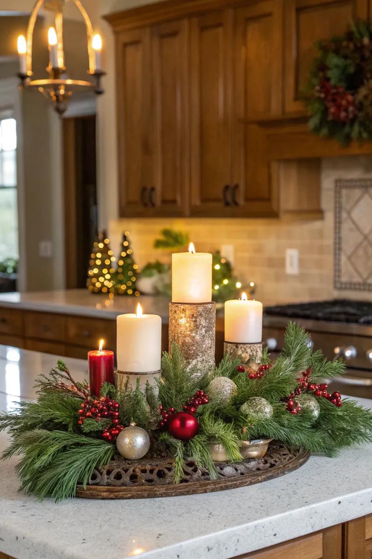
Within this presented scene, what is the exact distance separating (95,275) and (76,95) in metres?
1.96

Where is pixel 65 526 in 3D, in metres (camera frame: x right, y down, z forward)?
(-0.16, 0.34, 1.19)

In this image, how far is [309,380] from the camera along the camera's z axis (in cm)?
156

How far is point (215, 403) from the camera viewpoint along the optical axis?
1.43 m

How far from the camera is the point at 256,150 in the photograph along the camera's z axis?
4.29 metres

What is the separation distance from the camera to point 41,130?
7.22 meters

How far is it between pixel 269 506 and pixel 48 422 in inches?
15.8

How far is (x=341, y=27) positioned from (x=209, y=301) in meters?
2.62

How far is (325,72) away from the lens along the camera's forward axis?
12.4ft

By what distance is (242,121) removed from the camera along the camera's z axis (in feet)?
14.0

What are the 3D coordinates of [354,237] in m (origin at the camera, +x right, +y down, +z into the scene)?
(0.82, -0.21, 4.24)

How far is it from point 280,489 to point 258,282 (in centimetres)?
339

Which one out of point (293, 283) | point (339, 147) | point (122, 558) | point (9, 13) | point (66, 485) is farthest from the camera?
point (9, 13)

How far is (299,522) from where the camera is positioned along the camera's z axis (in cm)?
126

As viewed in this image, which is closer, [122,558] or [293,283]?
[122,558]

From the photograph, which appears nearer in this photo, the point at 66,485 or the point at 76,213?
the point at 66,485

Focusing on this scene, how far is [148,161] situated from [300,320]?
1650 mm

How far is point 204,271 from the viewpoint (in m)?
1.52

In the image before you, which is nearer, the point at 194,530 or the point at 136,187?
the point at 194,530

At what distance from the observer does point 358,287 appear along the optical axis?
4.26 metres

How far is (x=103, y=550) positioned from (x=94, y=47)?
7.96 ft

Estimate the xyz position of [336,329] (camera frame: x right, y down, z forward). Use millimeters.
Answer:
(603, 199, 3488)

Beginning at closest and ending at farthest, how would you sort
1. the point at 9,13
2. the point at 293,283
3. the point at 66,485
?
the point at 66,485 → the point at 293,283 → the point at 9,13
